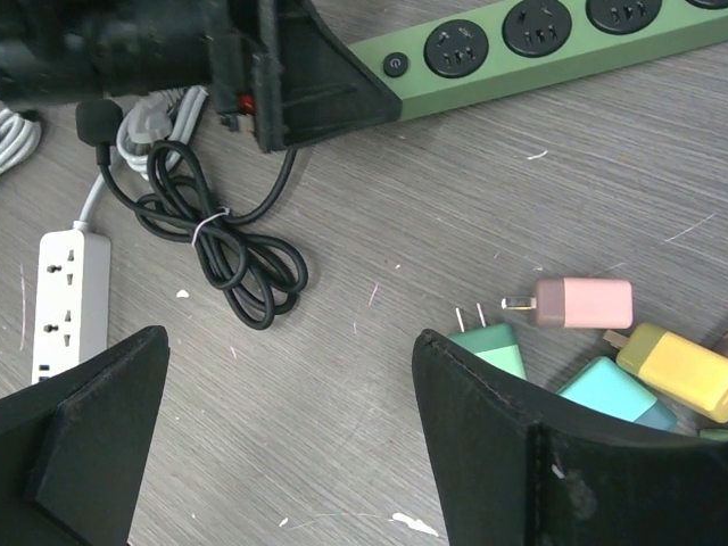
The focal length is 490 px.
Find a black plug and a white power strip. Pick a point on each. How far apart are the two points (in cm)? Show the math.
Black plug: pixel (99, 113), depth ~ 40.1 cm
White power strip: pixel (76, 250), depth ~ 39.7 cm
Difference across the image ~ 11.4 cm
Depth difference = 40.1 - 39.7 = 0.4 cm
Total distance = sqrt(difference across the image**2 + depth difference**2) = sqrt(11.4**2 + 0.4**2) = 11.4 cm
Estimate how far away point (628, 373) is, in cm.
25.9
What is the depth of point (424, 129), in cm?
33.8
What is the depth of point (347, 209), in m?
0.35
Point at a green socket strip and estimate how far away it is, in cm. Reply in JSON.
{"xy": [689, 27], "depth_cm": 26.1}
